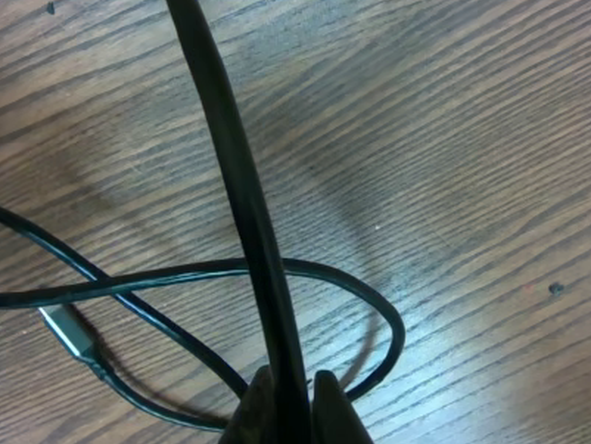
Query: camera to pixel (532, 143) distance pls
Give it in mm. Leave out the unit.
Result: 189
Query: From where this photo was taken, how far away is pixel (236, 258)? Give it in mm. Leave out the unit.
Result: 200
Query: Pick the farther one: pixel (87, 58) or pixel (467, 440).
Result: pixel (467, 440)
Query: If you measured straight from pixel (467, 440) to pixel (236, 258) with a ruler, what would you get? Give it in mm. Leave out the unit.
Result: 148
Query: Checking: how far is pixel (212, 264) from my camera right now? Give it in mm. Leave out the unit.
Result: 200
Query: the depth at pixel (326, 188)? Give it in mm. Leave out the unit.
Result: 192
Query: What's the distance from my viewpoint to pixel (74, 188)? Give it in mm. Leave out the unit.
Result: 189
